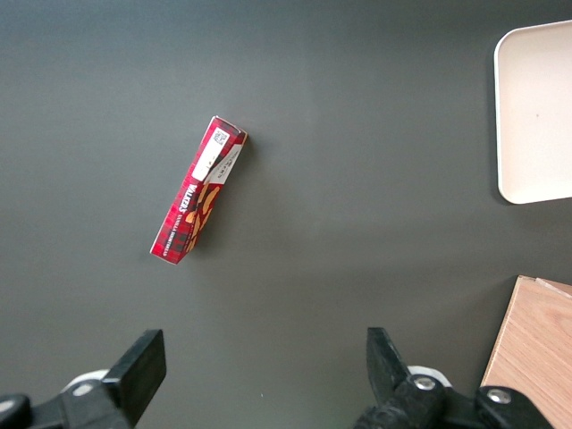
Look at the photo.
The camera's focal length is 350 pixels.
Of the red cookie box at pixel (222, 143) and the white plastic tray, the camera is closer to the red cookie box.
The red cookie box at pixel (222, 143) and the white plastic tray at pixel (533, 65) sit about 47.9 centimeters from each other.
